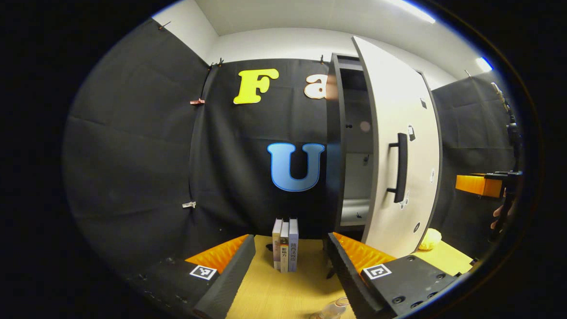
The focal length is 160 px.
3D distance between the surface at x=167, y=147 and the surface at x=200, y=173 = 294mm
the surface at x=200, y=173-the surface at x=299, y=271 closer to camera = The surface at x=299, y=271
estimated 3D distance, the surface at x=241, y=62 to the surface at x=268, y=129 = 679mm
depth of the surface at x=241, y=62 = 928mm
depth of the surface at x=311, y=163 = 870mm
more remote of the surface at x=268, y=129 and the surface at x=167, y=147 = The surface at x=268, y=129
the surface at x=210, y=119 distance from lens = 892mm
